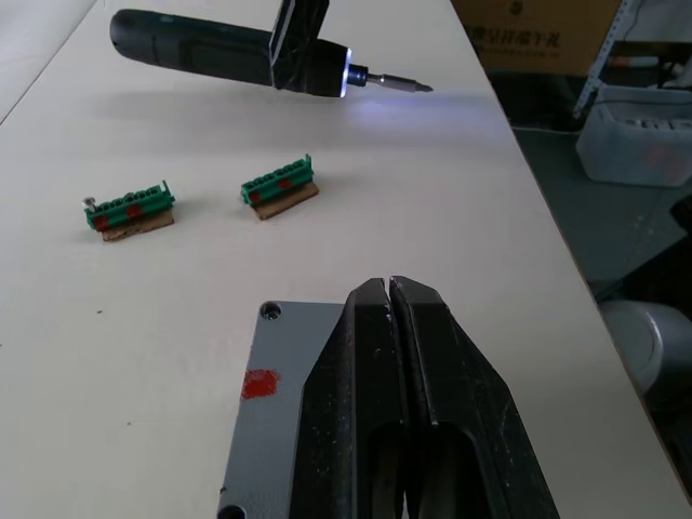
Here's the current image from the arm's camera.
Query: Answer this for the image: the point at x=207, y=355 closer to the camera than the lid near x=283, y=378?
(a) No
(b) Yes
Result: a
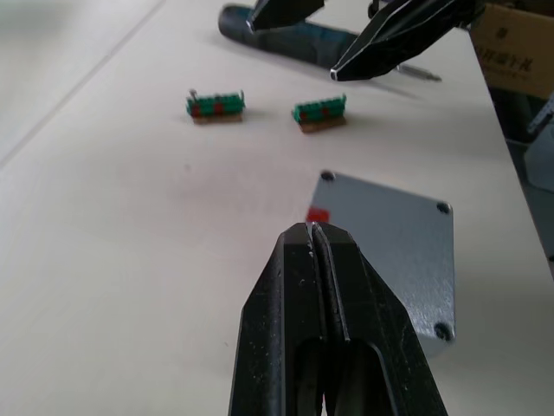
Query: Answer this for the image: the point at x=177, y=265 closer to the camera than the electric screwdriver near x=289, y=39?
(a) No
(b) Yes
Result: b
